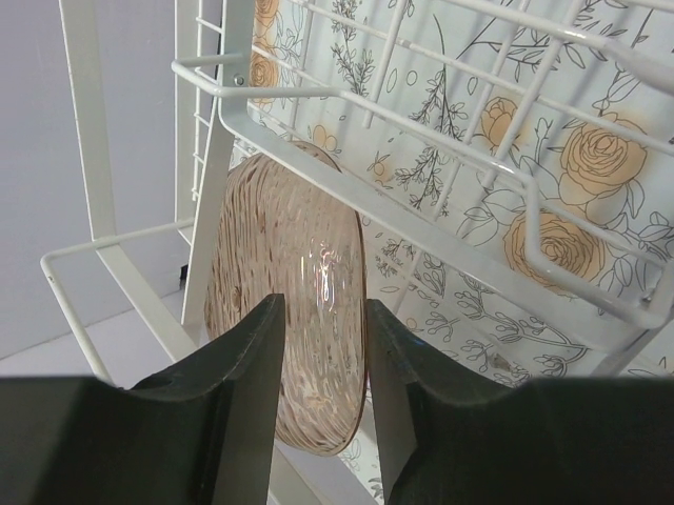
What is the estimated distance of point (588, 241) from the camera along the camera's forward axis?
0.520 feet

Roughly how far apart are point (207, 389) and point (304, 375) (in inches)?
4.90

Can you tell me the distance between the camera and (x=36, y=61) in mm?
244

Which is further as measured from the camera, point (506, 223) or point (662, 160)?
point (506, 223)

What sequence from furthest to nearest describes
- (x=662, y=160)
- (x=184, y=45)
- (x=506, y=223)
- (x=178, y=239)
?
(x=178, y=239) > (x=184, y=45) > (x=506, y=223) > (x=662, y=160)

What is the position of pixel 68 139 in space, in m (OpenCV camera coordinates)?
(-0.181, -0.081, 0.284)

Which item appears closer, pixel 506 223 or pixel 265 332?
pixel 265 332

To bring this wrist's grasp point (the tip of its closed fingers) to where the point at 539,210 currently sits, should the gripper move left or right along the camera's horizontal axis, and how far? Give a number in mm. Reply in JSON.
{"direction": "right", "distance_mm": 87}

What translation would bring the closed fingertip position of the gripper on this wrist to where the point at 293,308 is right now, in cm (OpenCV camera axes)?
(-1.4, 0.5, 3.2)

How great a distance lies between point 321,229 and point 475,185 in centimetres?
7.4

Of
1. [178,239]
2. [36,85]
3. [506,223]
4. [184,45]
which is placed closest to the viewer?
[506,223]

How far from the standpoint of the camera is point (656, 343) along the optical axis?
15.2 centimetres

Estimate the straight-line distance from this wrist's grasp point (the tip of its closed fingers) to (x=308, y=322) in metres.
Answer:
0.030

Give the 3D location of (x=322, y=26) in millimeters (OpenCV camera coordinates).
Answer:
(-3, -122, 218)

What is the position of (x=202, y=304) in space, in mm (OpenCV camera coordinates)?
(-66, 25, 216)

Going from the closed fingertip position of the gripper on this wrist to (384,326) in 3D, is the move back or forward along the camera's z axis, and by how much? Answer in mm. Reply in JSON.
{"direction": "back", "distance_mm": 38}

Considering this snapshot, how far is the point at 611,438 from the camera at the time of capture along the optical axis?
3.1 centimetres

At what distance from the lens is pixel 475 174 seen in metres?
0.182

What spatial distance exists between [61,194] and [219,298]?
0.180 metres

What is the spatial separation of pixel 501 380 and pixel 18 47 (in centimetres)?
32.2

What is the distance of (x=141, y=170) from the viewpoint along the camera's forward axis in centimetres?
33.9

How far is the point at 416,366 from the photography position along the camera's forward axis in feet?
0.277

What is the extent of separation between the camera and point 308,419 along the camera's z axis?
183 millimetres

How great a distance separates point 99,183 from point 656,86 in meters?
0.254

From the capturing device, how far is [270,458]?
0.377ft

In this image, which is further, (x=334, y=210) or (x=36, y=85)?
(x=36, y=85)

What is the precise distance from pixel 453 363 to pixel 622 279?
109 mm
